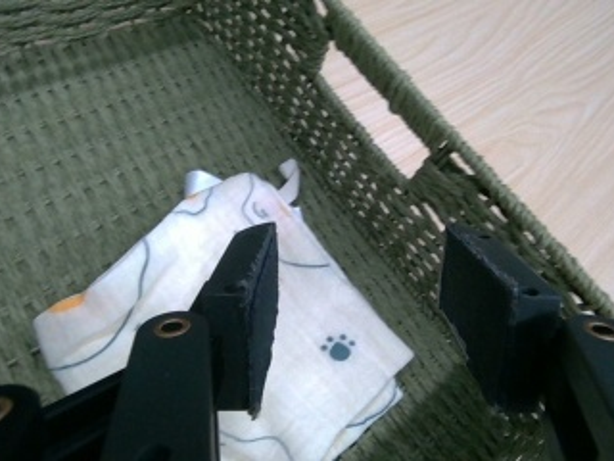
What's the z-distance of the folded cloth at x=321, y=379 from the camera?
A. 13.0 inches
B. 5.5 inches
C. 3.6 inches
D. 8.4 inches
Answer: D. 8.4 inches
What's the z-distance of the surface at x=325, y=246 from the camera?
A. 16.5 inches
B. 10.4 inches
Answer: B. 10.4 inches
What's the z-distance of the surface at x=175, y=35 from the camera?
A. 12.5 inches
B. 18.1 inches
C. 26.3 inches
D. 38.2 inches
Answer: A. 12.5 inches
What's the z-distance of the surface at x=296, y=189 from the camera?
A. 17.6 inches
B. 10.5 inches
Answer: B. 10.5 inches
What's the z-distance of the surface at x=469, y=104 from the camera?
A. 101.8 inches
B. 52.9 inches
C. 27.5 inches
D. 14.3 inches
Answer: D. 14.3 inches
